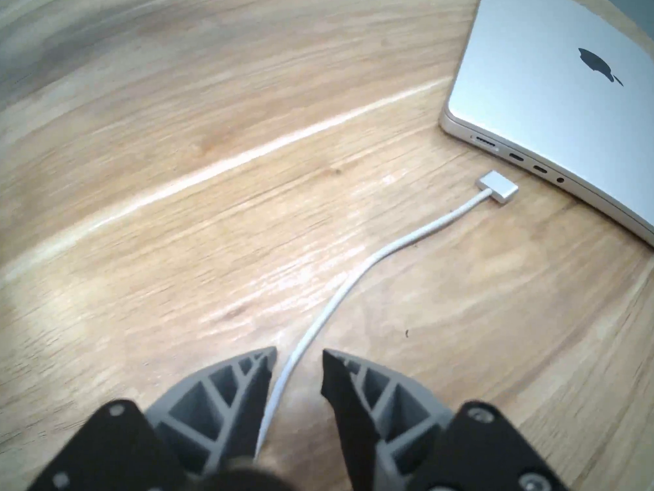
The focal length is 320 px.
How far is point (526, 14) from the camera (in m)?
0.21
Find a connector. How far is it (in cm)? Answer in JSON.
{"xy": [503, 190], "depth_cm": 15.3}
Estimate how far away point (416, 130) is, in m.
0.17
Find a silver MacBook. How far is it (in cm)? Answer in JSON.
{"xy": [555, 93], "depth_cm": 17.0}
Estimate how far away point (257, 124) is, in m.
0.17
